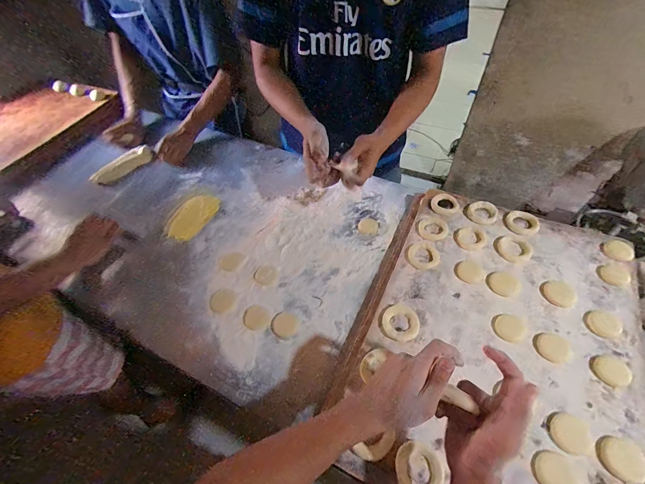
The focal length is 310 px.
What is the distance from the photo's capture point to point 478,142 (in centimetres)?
169.4

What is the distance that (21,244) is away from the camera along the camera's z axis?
744 mm

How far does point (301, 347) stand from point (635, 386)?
0.532 metres

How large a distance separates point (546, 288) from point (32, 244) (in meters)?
1.147

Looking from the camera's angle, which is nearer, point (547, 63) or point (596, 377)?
point (596, 377)

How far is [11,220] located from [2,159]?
0.338 m

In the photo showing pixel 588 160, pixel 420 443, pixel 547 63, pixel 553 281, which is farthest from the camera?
pixel 588 160

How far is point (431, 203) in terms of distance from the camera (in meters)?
0.728

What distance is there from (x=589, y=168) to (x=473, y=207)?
1.359 metres

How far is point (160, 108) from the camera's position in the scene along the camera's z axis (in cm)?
104.2

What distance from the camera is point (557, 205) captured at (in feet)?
5.585

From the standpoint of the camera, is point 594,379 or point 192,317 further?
point 192,317

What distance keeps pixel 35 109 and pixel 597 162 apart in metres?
2.294

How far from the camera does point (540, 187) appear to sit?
1.703 meters

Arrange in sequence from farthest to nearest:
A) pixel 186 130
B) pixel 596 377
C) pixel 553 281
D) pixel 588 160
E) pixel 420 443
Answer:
1. pixel 588 160
2. pixel 186 130
3. pixel 553 281
4. pixel 596 377
5. pixel 420 443

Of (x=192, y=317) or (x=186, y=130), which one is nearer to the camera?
(x=192, y=317)

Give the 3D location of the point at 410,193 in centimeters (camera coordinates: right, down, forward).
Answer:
(23.1, -12.6, 80.8)

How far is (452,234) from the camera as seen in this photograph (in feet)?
2.179

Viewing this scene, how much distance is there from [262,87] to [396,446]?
0.831 meters

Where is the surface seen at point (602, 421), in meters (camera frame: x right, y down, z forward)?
(0.409, 0.262, 0.447)

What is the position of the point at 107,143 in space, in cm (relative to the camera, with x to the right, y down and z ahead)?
(-65.8, -30.3, 93.9)

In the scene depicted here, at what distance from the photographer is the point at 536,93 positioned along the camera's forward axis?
148.3 cm

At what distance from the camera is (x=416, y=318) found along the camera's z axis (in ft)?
1.820
